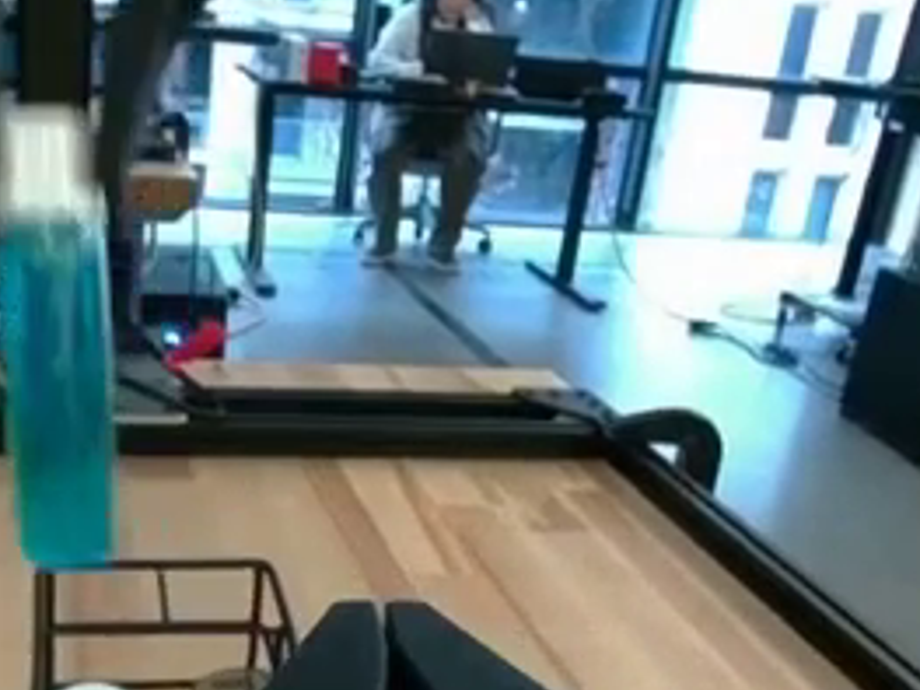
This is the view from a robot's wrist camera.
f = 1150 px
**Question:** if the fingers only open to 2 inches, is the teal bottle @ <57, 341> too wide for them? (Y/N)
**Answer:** N

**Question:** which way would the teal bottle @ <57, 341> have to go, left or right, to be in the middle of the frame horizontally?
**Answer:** right

